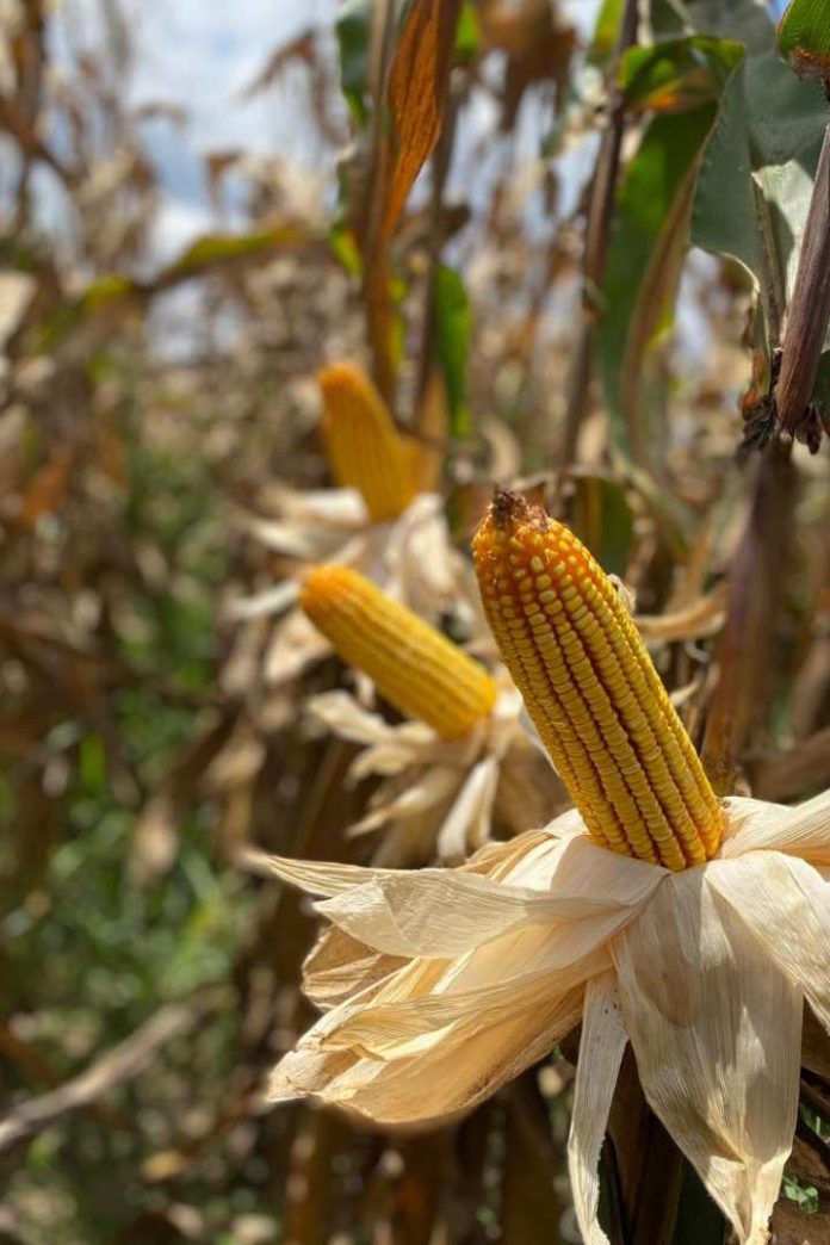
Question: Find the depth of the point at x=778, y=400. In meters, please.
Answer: The point at x=778, y=400 has a depth from the camera of 0.673 meters.

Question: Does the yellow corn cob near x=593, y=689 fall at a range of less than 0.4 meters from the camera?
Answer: No

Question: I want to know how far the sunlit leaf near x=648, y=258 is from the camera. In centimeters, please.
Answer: The sunlit leaf near x=648, y=258 is at a depth of 97.3 centimeters.

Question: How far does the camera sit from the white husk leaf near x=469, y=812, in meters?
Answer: In this image, the depth of the white husk leaf near x=469, y=812 is roughly 0.884 meters.

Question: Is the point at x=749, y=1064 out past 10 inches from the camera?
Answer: Yes

